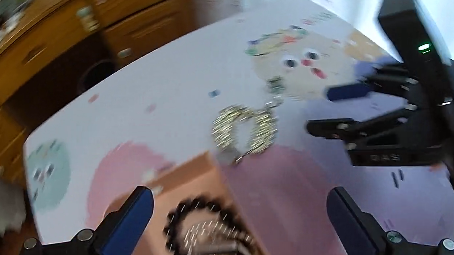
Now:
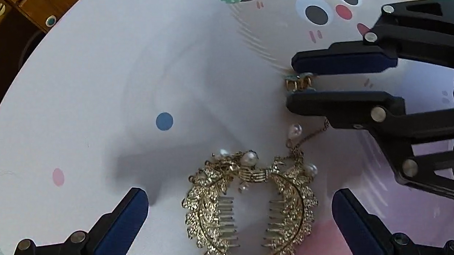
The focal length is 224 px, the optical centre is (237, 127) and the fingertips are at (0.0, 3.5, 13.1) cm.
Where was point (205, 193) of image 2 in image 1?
[225, 118]
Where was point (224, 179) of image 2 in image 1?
[234, 115]
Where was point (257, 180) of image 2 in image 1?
[248, 117]
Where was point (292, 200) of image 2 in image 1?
[263, 127]
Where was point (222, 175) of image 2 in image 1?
[234, 113]
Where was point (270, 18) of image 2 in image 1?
[266, 63]
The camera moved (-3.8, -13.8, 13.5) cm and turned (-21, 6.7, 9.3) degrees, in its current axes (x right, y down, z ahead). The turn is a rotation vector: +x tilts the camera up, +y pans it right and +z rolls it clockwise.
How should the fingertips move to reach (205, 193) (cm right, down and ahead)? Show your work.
In image 1: (225, 118)
Lens distortion: small
Corrected for the turn = (225, 118) rotated by (21, -6.7, -9.3) degrees = (187, 35)
Disparity in y = 35 − 193 = -158 px
Pixels from centre = 35 − 127 = -92 px
Depth = (focal length × move down − pixels from centre × move ahead) ÷ disparity = (224 × (-13.8) − (-92) × 13.5) ÷ (-158) = (-3091.2 − (-1242)) ÷ (-158) = -1849.2 ÷ (-158) = 11.7 cm
Right of the camera ≈ -1.7 cm
Down from the camera ≈ 3.6 cm
From the fingertips = (right, down, depth) − fingertips = (-1.7, 3.6, 11.7) − (0.0, 3.5, 13.1) = (-1.7, 0.1, -1.4) cm
Between the fingers? yes
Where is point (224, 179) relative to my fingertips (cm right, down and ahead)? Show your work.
In image 1: (234, 115)
Lens distortion: small
Corrected for the turn = (234, 115) rotated by (21, -6.7, -9.3) degrees = (197, 30)
Disparity in y = 30 − 179 = -149 px
Pixels from centre = 30 − 127 = -97 px
Depth = (focal length × move down − pixels from centre × move ahead) ÷ disparity = (224 × (-13.8) − (-97) × 13.5) ÷ (-149) = (-3091.2 − (-1309.5)) ÷ (-149) = -1781.7 ÷ (-149) = 12.0 cm
Right of the camera = (x − centre x) × depth ÷ focal length = (224 − 237) × 12.0 ÷ 224 = -0.7 cm
Down from the camera = (y − centre y) × depth ÷ focal length = (179 − 127) × 12.0 ÷ 224 = 2.8 cm
From the fingertips = (right, down, depth) − fingertips = (-0.7, 2.8, 12.0) − (0.0, 3.5, 13.1) = (-0.7, -0.7, -1.1) cm
Between the fingers? yes
